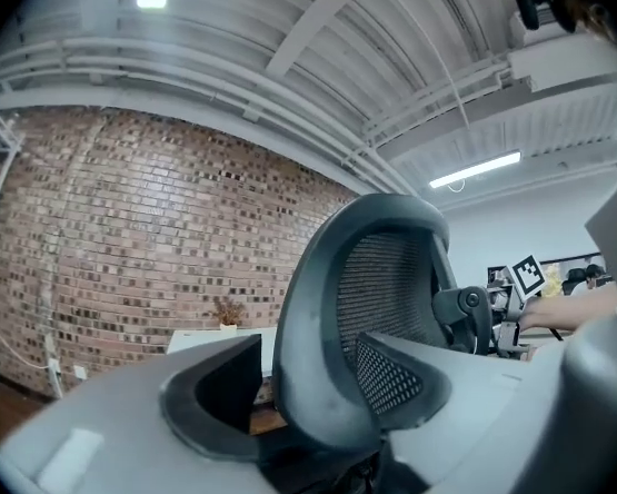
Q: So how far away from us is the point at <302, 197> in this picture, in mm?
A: 1660 millimeters.
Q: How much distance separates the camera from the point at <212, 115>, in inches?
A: 46.6 inches.
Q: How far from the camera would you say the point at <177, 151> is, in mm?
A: 1006 millimeters.
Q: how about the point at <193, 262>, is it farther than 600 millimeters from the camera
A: Yep.
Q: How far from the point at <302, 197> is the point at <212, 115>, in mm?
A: 1162 millimeters.
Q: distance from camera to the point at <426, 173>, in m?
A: 2.421 meters.
